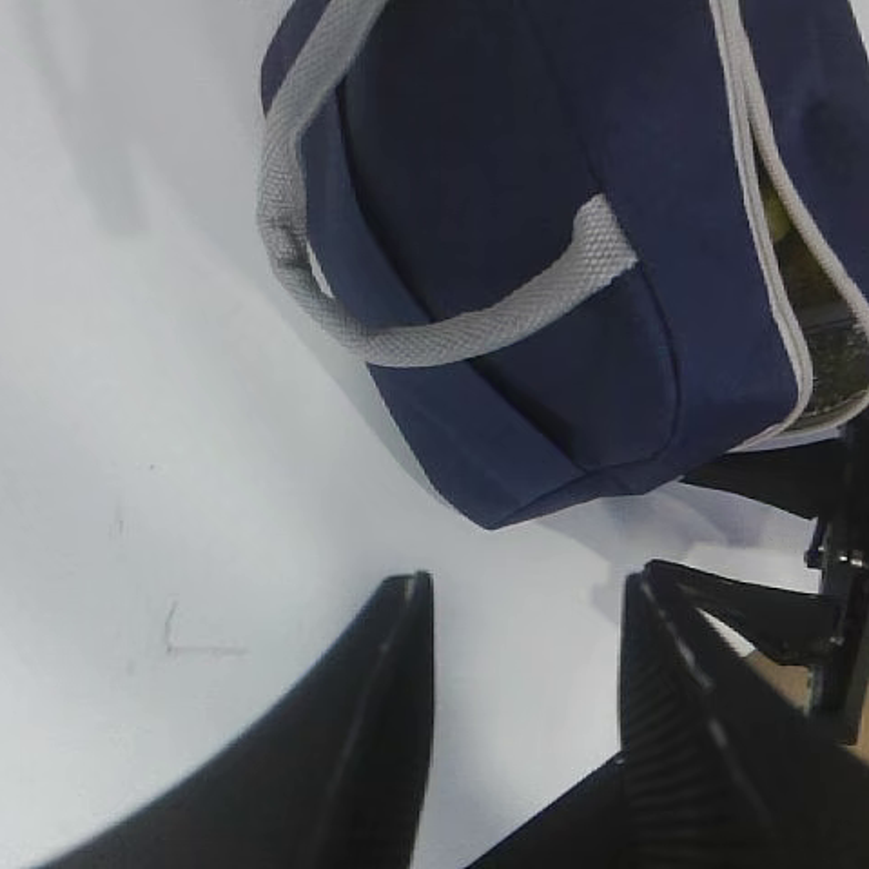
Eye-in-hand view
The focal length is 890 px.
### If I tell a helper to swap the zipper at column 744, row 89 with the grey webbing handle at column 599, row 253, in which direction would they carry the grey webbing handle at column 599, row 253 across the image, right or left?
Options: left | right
right

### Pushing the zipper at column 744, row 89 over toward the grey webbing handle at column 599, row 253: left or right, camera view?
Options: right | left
left

